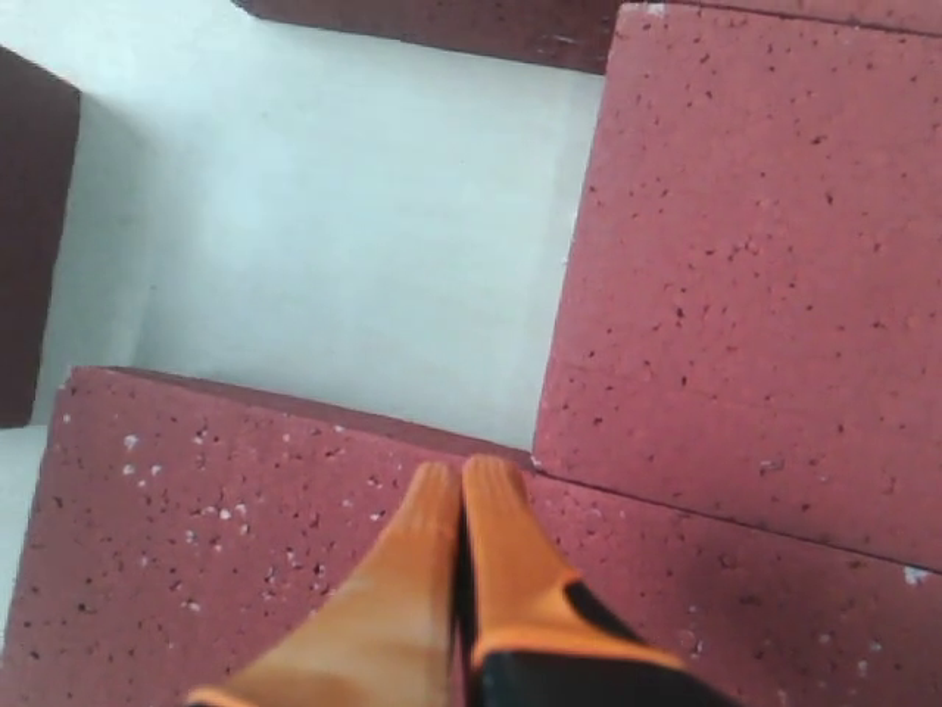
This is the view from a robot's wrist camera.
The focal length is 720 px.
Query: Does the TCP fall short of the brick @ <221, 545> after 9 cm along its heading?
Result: Nope
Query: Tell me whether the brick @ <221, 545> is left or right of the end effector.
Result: Left
